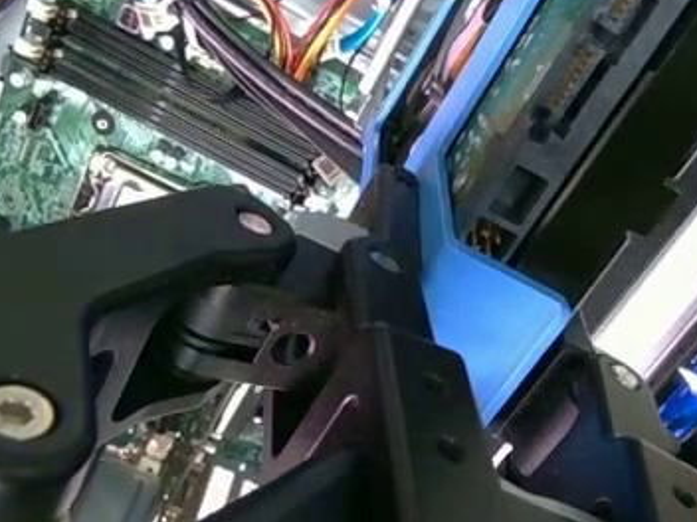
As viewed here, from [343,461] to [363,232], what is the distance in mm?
52

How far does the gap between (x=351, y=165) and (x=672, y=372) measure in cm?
24.4

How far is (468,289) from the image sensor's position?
12.8cm

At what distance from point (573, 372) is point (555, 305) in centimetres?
1.1

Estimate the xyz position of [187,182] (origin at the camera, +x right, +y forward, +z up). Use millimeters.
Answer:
(-82, 409, 40)

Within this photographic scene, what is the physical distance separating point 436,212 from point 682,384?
0.362m

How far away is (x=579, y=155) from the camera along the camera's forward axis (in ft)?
0.434

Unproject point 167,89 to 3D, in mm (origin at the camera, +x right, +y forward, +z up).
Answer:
(-86, 384, 81)

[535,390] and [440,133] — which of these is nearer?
[535,390]

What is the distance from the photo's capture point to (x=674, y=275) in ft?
1.407

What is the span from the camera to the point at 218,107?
386mm

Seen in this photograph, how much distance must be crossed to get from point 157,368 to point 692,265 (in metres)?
0.387

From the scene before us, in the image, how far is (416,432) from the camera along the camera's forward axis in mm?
80

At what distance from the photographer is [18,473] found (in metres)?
0.064

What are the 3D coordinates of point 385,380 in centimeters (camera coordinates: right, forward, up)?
(0.4, 8.6, -1.3)

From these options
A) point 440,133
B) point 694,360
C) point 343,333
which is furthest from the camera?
point 694,360

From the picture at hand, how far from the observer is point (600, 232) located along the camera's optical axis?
13.5cm

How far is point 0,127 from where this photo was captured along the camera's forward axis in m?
0.407

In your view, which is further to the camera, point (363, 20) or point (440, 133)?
point (363, 20)

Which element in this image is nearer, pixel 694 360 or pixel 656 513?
pixel 656 513

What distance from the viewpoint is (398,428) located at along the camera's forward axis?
3.15 inches

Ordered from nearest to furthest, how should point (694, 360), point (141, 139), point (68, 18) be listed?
point (68, 18), point (141, 139), point (694, 360)
